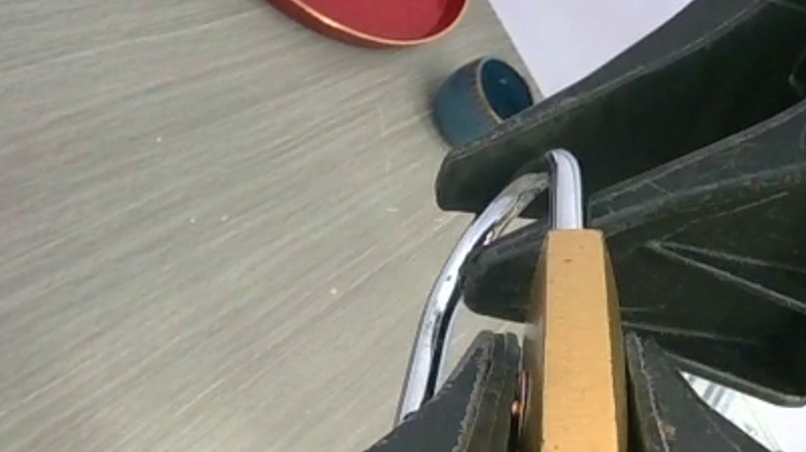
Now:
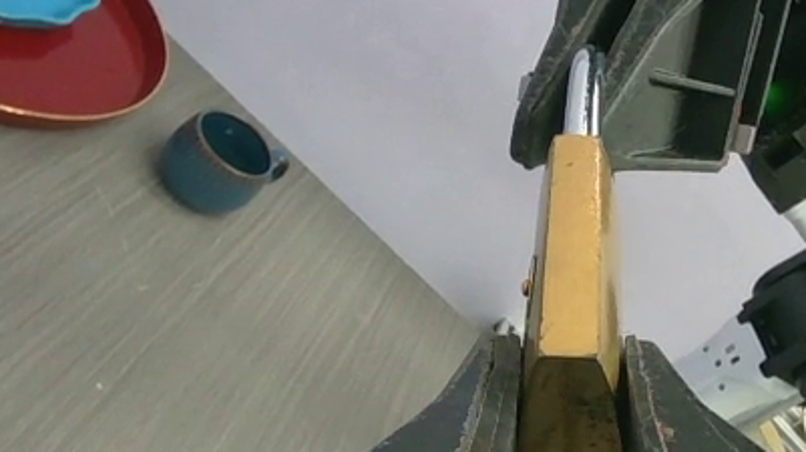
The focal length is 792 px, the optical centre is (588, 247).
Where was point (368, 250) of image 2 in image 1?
hidden
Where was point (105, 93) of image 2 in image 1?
[407, 21]
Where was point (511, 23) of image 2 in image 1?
hidden
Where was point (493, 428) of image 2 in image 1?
on the gripper
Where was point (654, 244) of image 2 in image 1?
out of view
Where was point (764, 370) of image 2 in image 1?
out of view
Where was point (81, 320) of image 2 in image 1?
[334, 226]
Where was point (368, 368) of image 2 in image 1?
hidden
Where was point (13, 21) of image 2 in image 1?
out of view
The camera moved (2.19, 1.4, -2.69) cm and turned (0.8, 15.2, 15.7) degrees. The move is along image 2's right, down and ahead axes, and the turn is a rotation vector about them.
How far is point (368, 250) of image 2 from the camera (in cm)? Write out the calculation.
In image 1: hidden, so can't triangulate
Depth ≈ 86.8 cm
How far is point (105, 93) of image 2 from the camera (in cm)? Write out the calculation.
In image 1: (407, 21)
Lens distortion: small
With the camera's turn undone = (407, 21) rotated by (-0.8, -15.2, -15.7) degrees = (107, 102)
Disparity in y = 102 − 93 = 9 px, too small to triangulate
Depth ≈ 68.5 cm
